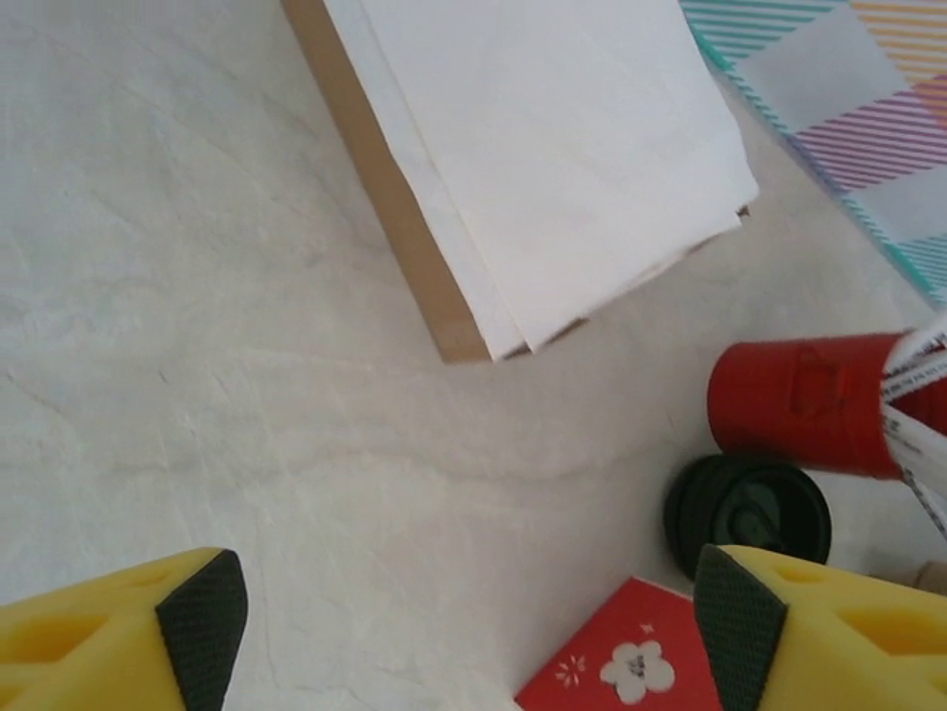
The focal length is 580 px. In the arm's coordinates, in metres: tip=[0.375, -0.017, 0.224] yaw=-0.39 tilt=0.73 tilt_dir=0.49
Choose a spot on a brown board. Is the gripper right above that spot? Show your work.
Brown board: pixel (388, 193)
Spot straight below the gripper: (248, 468)
Offset right in the picture: about 0.053 m
Offset up in the picture: about 0.128 m
Picture right, in the arm's axes = (cos(yaw), sin(yaw)) = (cos(-0.39), sin(-0.39)) = (0.925, -0.380)
Picture up, in the arm's axes = (-sin(yaw), cos(yaw)) = (0.380, 0.925)
Move = offset right * picture right + offset up * picture up = 0.053 * (0.925, -0.380) + 0.128 * (0.380, 0.925) = (0.098, 0.098) m
Goal = tip + move = (0.375, -0.017) + (0.098, 0.098) = (0.473, 0.081) m
Distance to move = sqrt(0.098^2 + 0.098^2) = 0.139 m
Lined up (within 0.02 m)? 0.139 >= 0.02, so no
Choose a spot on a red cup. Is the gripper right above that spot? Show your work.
Red cup: pixel (808, 402)
Spot straight below the gripper: (248, 468)
Offset right in the picture: about 0.304 m
Offset up in the picture: about 0.029 m
Picture right, in the arm's axes = (cos(yaw), sin(yaw)) = (cos(-0.39), sin(-0.39)) = (0.925, -0.380)
Picture up, in the arm's axes = (-sin(yaw), cos(yaw)) = (0.380, 0.925)
Move = offset right * picture right + offset up * picture up = 0.304 * (0.925, -0.380) + 0.029 * (0.380, 0.925) = (0.292, -0.089) m
Goal = tip + move = (0.375, -0.017) + (0.292, -0.089) = (0.667, -0.106) m
Distance to move = sqrt(0.292^2 + (-0.089)^2) = 0.305 m
Lined up (within 0.02 m)? 0.305 >= 0.02, so no
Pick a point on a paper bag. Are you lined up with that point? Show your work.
Paper bag: pixel (629, 674)
Spot straight below the gripper: (248, 468)
Offset right in the picture: about 0.183 m
Offset up in the picture: about -0.113 m
Picture right, in the arm's axes = (cos(yaw), sin(yaw)) = (cos(-0.39), sin(-0.39)) = (0.925, -0.380)
Picture up, in the arm's axes = (-sin(yaw), cos(yaw)) = (0.380, 0.925)
Move = offset right * picture right + offset up * picture up = 0.183 * (0.925, -0.380) + (-0.113) * (0.380, 0.925) = (0.126, -0.174) m
Goal = tip + move = (0.375, -0.017) + (0.126, -0.174) = (0.501, -0.191) m
Distance to move = sqrt(0.126^2 + (-0.174)^2) = 0.215 m
Lined up (within 0.02 m)? 0.215 >= 0.02, so no
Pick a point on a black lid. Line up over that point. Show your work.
Black lid: pixel (747, 513)
Spot straight below the gripper: (248, 468)
Offset right in the picture: about 0.296 m
Offset up in the picture: about -0.042 m
Picture right, in the arm's axes = (cos(yaw), sin(yaw)) = (cos(-0.39), sin(-0.39)) = (0.925, -0.380)
Picture up, in the arm's axes = (-sin(yaw), cos(yaw)) = (0.380, 0.925)
Move = offset right * picture right + offset up * picture up = 0.296 * (0.925, -0.380) + (-0.042) * (0.380, 0.925) = (0.258, -0.151) m
Goal = tip + move = (0.375, -0.017) + (0.258, -0.151) = (0.633, -0.168) m
Distance to move = sqrt(0.258^2 + (-0.151)^2) = 0.299 m
Lined up before the move (within 0.02 m)? 0.299 >= 0.02, so no
